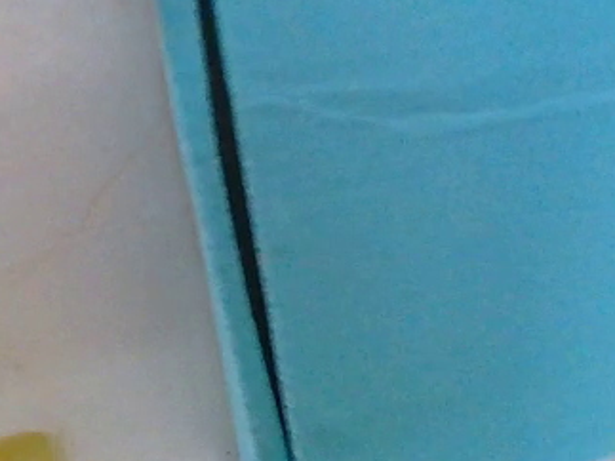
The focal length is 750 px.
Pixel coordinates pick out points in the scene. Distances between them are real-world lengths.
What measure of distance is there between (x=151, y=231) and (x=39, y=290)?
0.84 inches

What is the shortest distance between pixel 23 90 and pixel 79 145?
1.3 cm

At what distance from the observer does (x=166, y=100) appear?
0.134 meters

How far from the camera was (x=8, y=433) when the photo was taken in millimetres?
132

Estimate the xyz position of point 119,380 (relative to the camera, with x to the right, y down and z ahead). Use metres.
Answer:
(-0.034, 0.027, 0.137)

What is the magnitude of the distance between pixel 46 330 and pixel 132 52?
51 millimetres

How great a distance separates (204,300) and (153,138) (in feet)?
0.102

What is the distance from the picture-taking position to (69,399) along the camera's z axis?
0.443ft

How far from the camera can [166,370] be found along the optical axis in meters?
0.140

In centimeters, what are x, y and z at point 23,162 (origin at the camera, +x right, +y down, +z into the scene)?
(-4.8, -1.2, 12.8)

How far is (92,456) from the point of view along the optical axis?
13.8cm

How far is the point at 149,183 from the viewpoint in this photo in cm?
13.5

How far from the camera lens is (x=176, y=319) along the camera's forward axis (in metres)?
0.139

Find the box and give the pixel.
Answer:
(575,119)

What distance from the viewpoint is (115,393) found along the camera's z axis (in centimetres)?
13.7
